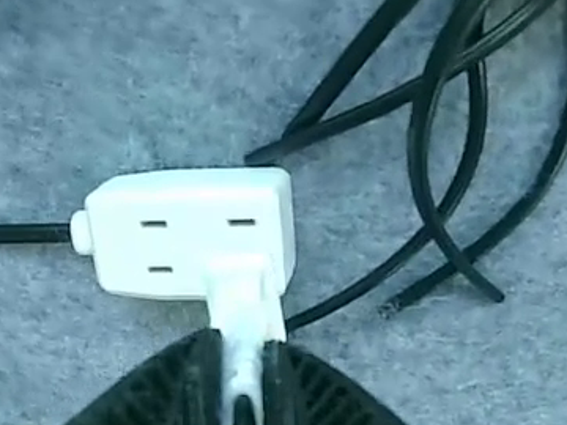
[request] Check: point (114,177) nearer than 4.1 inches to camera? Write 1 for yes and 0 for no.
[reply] 0
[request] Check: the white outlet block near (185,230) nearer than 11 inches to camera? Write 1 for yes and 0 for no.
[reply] 1
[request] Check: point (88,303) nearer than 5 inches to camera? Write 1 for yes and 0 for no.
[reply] 0
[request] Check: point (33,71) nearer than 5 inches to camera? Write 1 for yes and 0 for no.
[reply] 0
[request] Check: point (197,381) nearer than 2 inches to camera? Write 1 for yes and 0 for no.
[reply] 0
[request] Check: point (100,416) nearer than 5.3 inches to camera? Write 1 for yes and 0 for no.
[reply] 1
